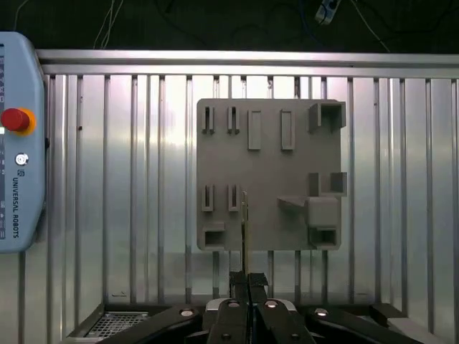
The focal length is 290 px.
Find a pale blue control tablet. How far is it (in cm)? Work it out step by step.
Location: (14, 143)
Edge pixels: (22, 35), (22, 250)
Apparent size = 250 − 35 = 215 px
Real size ≈ 28.8 cm
Distance from the camera = focal length × real size ÷ apparent size = 290 × 28.8 ÷ 215 = 38.8 cm
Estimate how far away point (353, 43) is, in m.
1.260
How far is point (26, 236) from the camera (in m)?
0.373
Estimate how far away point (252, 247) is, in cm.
40.7
